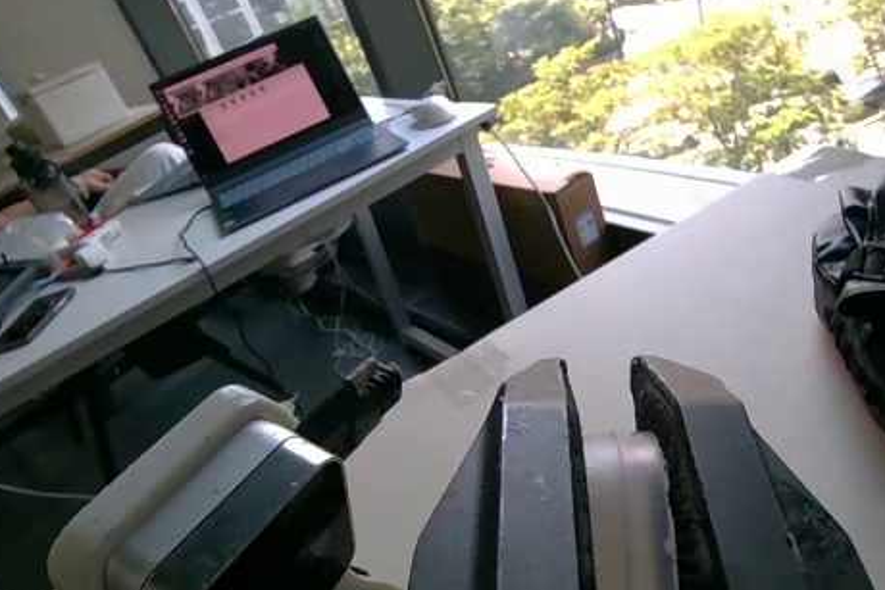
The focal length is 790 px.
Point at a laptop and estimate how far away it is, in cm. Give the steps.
Pixel: (270, 123)
Edges: (190, 159), (351, 83)
Apparent span = sqrt((351 - 190)**2 + (159 - 83)**2) = 178 px
True span ~ 24.7 cm
Distance from the camera = focal length * true span / apparent span = 790 * 24.7 / 178 = 109.6 cm
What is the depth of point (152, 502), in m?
0.137
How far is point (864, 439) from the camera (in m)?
0.441
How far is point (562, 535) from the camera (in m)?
0.067
